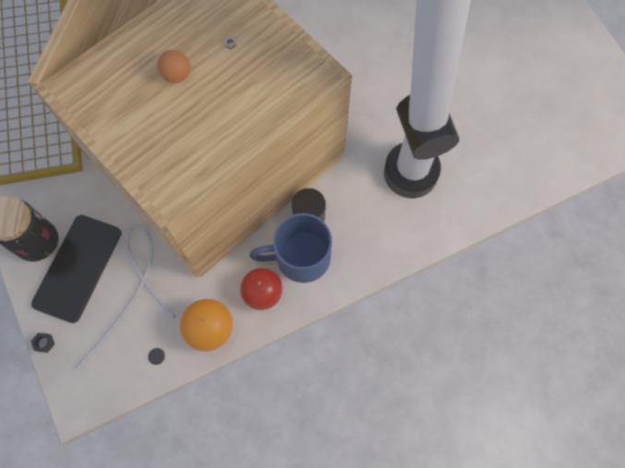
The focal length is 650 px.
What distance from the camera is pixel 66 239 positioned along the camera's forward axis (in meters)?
0.981

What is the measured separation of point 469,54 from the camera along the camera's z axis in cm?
109.0

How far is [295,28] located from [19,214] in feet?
1.452

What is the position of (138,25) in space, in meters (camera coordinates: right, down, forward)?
(-0.223, -0.268, 0.843)

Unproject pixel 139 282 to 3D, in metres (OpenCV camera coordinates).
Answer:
(-0.255, 0.072, 0.968)

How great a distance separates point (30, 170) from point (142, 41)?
314mm

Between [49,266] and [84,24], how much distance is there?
349 mm

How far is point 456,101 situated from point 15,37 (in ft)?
2.402

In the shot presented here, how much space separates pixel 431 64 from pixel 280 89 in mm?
213

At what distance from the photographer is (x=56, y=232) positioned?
3.210 feet

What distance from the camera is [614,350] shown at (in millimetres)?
1715

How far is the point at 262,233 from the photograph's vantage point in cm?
99.1

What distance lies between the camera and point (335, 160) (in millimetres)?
1013

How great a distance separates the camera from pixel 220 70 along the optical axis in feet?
2.694

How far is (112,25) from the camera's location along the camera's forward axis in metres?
0.959

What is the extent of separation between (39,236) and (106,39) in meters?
0.291

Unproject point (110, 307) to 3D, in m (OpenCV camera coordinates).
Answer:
(-0.294, 0.107, 0.956)

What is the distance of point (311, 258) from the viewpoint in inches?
38.32
